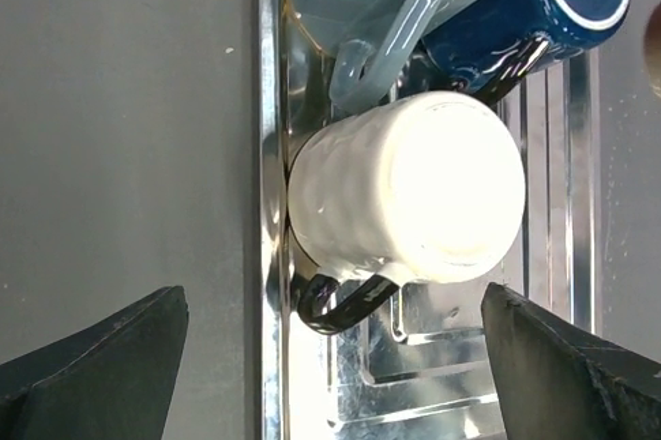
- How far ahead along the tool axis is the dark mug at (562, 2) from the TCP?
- roughly 17.0 cm
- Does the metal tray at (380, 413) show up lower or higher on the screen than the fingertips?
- lower
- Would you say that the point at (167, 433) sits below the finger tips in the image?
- yes
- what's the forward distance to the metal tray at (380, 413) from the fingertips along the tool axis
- roughly 3.6 cm
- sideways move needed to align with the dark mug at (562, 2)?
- 11.1 cm right
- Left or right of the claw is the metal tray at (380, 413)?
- right
